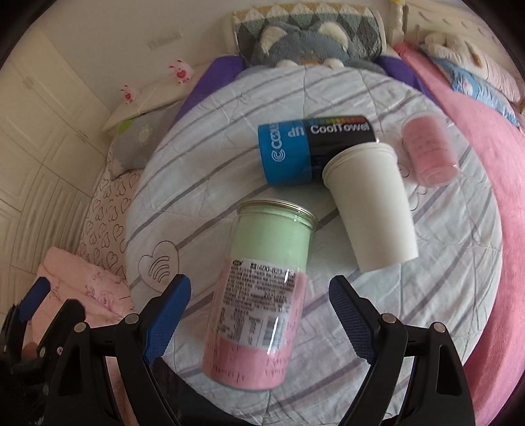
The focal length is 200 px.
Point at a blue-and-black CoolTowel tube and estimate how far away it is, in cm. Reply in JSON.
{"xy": [315, 147], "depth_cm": 15.8}
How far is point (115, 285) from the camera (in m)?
0.544
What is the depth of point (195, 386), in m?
0.158
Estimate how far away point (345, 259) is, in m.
0.172
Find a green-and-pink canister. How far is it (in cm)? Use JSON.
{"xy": [262, 288], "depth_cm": 11.8}
